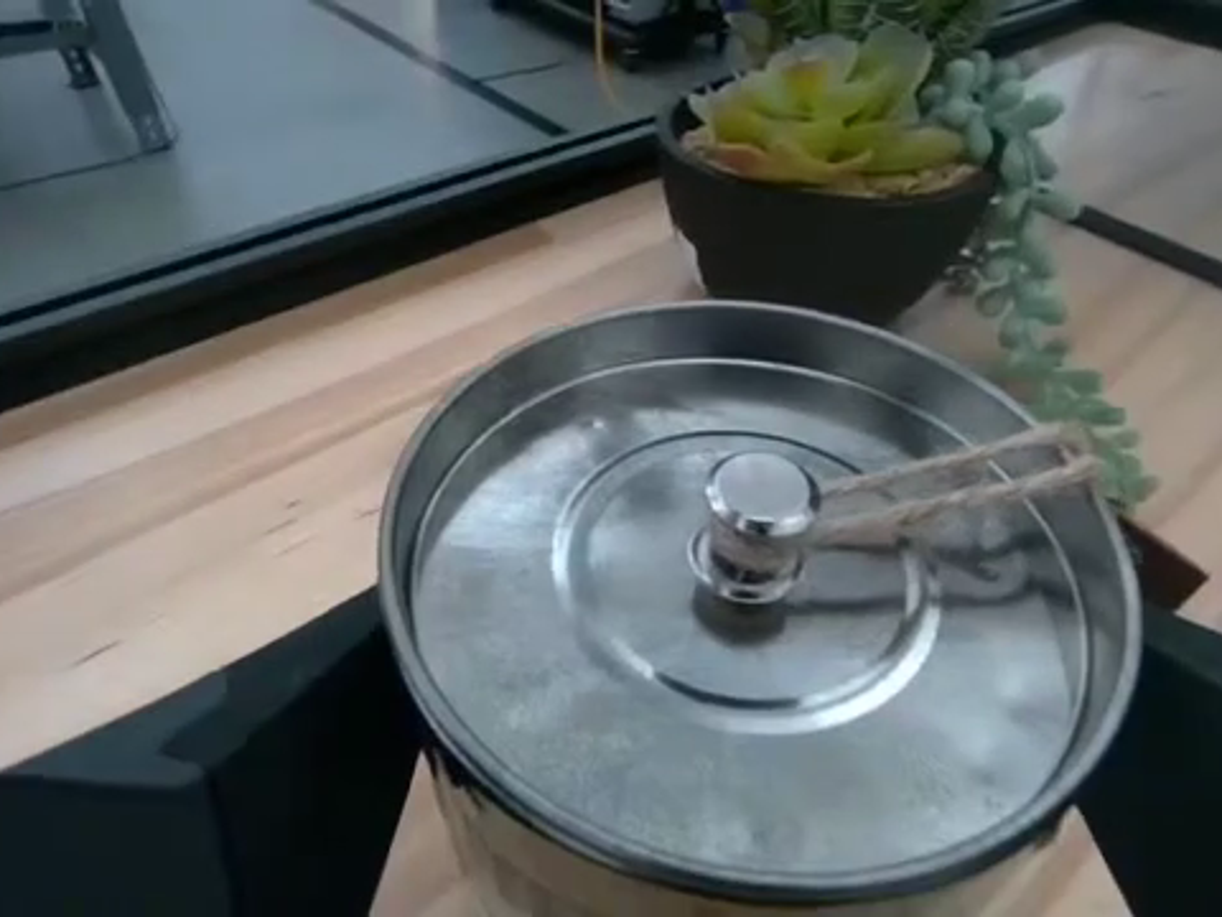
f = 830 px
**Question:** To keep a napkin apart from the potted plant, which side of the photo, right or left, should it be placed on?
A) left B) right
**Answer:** A

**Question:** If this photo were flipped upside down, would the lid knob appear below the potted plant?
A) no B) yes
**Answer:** A

